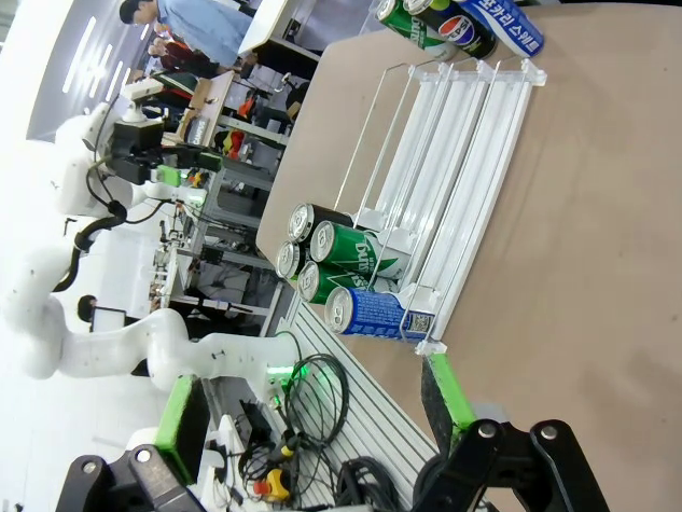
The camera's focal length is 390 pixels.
**Is the surface at (222,495) or the surface at (117,402) the nearer one?
a: the surface at (117,402) b: the surface at (222,495)**
b

**Estimate how far from the lens the surface at (390,461) is.
a: 148 centimeters b: 31 centimeters c: 68 centimeters d: 323 centimeters**
c

**Which is more close to camera, the surface at (137,54) or the surface at (25,211)?
a: the surface at (25,211) b: the surface at (137,54)**
a

**Estimate the distance from the camera to the surface at (205,272).
a: 56 centimeters b: 343 centimeters c: 187 centimeters d: 102 centimeters**
b

**How far is the surface at (405,216) from where the picture was taken?
a: 56 centimeters b: 35 centimeters**
a

